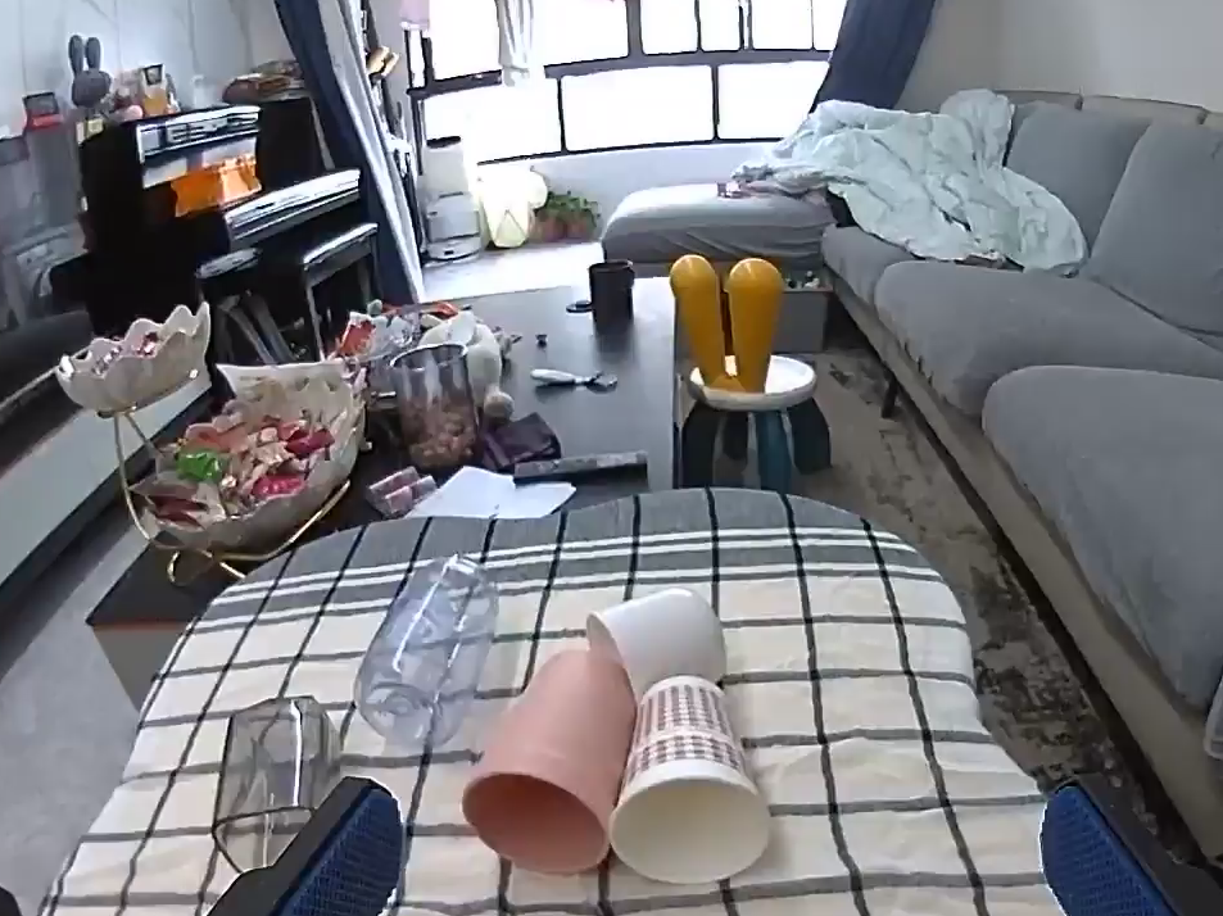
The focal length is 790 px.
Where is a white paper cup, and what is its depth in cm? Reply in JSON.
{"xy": [692, 815], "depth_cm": 34.4}
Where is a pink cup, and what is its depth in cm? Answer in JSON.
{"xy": [534, 810], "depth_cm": 37.1}
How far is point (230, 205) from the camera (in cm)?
195.7
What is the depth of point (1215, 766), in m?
0.625
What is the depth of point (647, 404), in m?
1.083
